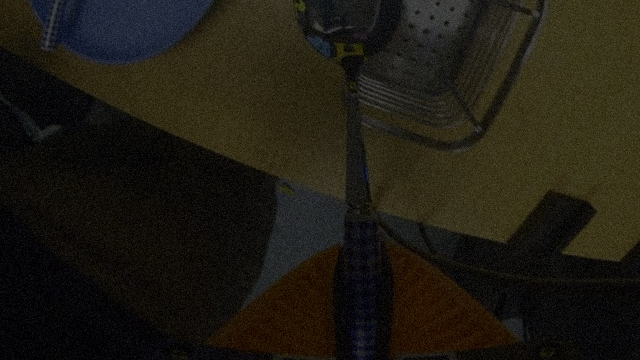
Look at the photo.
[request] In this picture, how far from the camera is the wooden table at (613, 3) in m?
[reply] 0.210 m
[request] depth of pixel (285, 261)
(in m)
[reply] 1.278 m
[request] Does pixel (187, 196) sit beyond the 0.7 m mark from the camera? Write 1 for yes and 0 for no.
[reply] 0
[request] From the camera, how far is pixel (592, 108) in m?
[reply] 0.259 m
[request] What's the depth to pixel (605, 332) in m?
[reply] 0.729 m
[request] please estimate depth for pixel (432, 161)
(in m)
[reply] 0.299 m
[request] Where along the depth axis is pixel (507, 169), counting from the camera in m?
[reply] 0.295 m
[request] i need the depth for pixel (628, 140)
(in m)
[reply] 0.271 m
